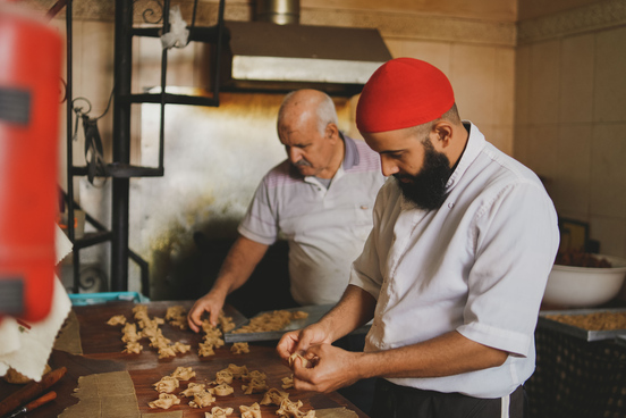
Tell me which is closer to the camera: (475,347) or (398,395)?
(475,347)

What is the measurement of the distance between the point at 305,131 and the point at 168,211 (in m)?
1.61

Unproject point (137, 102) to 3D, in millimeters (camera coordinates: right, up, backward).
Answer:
(-936, 566, -3565)

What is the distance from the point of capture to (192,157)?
4.14 metres

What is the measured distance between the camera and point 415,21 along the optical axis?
4.46 metres

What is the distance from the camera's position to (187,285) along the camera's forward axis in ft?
13.8

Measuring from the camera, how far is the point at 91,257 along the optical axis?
4.05m

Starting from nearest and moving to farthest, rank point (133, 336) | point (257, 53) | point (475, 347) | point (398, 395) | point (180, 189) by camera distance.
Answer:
point (475, 347), point (398, 395), point (133, 336), point (257, 53), point (180, 189)

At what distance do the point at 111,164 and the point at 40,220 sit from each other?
295cm

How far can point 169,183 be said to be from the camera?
13.5ft

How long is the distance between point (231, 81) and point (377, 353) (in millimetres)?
2411

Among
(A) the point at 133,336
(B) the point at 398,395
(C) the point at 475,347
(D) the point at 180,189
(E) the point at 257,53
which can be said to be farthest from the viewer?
(D) the point at 180,189

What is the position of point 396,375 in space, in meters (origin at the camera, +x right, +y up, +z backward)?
(0.21, -0.43, -1.70)

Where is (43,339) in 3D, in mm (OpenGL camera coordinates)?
(-442, -213, -1088)

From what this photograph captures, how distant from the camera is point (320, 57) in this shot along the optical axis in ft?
11.8

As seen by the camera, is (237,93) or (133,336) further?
(237,93)

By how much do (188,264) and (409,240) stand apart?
2.55m

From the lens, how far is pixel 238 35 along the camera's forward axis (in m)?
3.65

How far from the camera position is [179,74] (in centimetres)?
403

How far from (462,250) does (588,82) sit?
8.70 ft

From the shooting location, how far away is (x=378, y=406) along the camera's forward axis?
6.56ft

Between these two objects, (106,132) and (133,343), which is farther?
(106,132)

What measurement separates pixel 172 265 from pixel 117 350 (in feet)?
6.50
